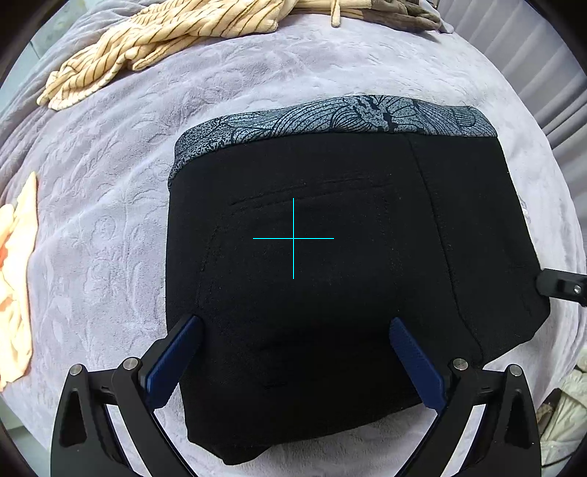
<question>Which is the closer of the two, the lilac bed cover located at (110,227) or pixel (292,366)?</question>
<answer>pixel (292,366)</answer>
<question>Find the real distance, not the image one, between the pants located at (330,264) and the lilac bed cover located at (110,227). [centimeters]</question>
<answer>18.3 cm</answer>
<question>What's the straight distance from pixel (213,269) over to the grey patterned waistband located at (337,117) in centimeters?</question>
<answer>10.8 cm</answer>
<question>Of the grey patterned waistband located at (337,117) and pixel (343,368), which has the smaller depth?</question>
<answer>pixel (343,368)</answer>
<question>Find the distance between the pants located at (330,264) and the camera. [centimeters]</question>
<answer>10.0 cm</answer>
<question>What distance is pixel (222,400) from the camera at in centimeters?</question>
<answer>8.7 cm</answer>
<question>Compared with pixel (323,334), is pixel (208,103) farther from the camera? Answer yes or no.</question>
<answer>yes</answer>
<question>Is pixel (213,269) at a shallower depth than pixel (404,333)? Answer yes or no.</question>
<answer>no</answer>
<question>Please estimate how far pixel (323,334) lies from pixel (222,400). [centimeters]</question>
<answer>6.0 cm</answer>
